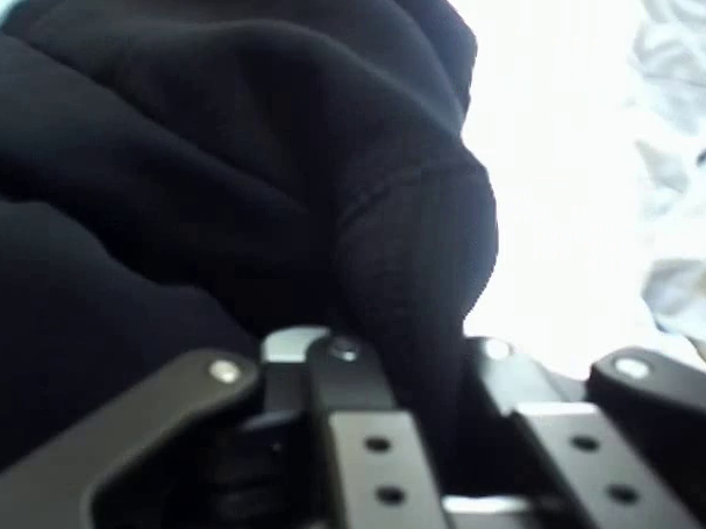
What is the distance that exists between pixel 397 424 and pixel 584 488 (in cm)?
2.2

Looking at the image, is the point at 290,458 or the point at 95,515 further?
the point at 290,458

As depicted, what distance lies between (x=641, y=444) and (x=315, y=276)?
0.053 meters

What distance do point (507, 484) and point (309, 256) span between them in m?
0.047

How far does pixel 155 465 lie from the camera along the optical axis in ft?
0.340

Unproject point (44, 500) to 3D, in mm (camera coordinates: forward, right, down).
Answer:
(92, -34, 26)

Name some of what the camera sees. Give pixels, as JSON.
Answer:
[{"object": "cloth", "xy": [170, 105]}]

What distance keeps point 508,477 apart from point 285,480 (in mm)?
31

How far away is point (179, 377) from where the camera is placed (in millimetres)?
118

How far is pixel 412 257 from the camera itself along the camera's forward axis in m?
0.134

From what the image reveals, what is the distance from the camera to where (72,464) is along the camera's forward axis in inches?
3.87

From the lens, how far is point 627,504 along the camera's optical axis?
3.75 inches

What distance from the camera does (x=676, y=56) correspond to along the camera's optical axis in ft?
4.217

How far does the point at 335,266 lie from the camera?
138 millimetres

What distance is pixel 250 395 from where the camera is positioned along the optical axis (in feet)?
0.388

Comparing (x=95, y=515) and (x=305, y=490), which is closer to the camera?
(x=95, y=515)

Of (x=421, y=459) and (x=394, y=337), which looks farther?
(x=394, y=337)

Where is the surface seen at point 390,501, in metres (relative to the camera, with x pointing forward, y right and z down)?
(0.092, 0.004, 0.025)
